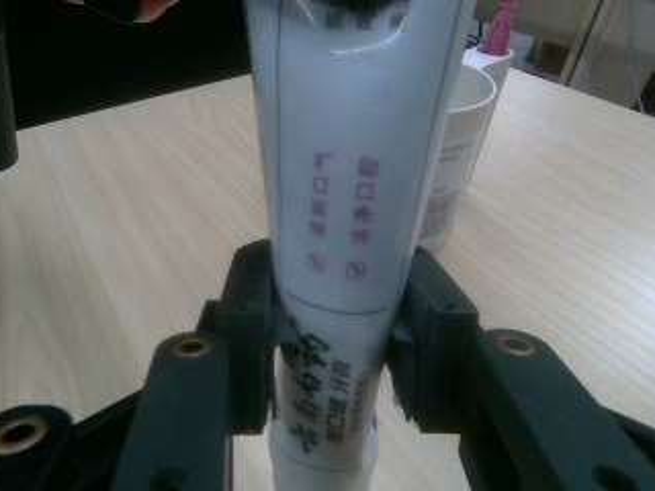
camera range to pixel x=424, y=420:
75 millimetres
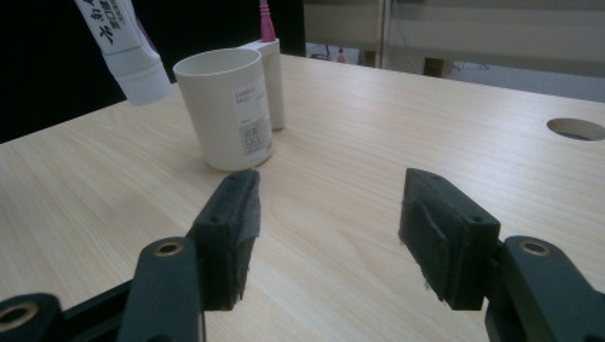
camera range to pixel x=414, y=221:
91 millimetres
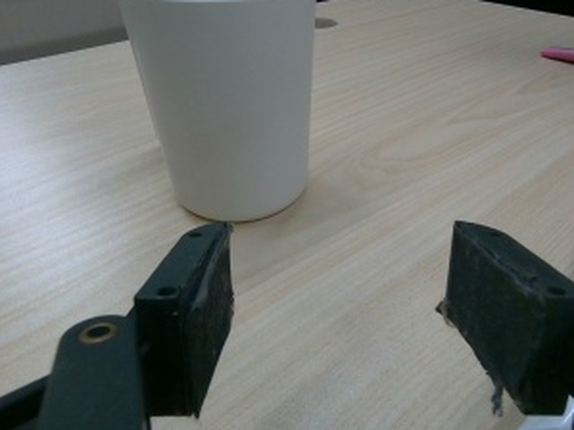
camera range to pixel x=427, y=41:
419 millimetres
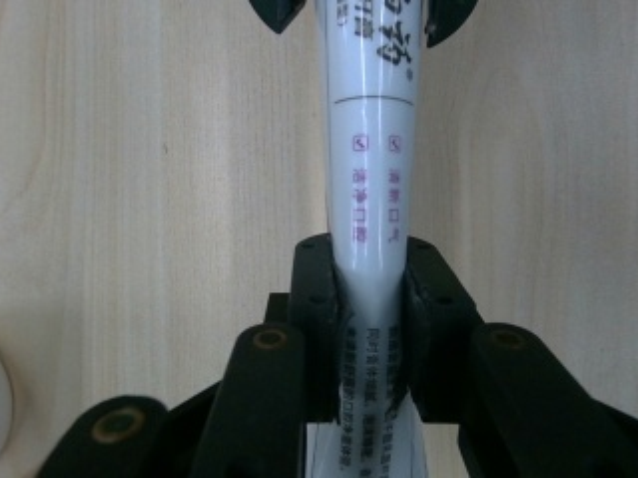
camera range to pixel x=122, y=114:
168 millimetres
